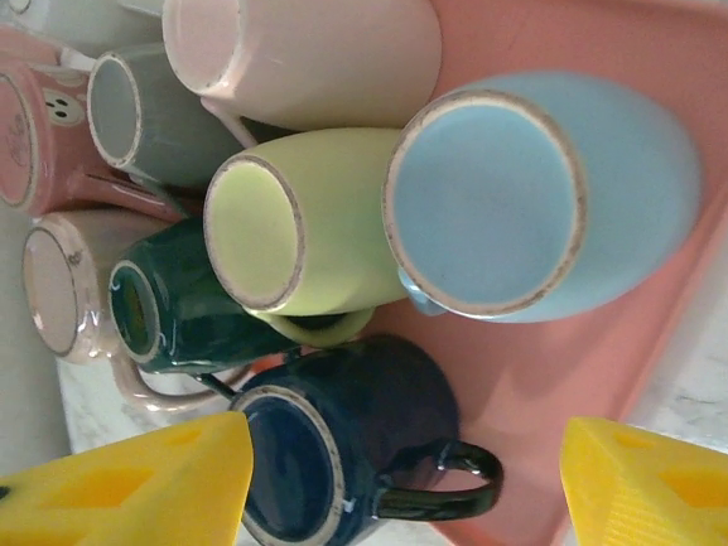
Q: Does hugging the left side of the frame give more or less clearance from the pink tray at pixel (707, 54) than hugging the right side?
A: More
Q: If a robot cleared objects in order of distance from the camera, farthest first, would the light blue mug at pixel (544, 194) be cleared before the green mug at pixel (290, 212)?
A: No
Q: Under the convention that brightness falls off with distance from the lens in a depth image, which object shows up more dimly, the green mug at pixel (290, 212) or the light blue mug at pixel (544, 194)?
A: The green mug
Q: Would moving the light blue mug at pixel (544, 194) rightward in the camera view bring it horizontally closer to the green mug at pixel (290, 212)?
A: No
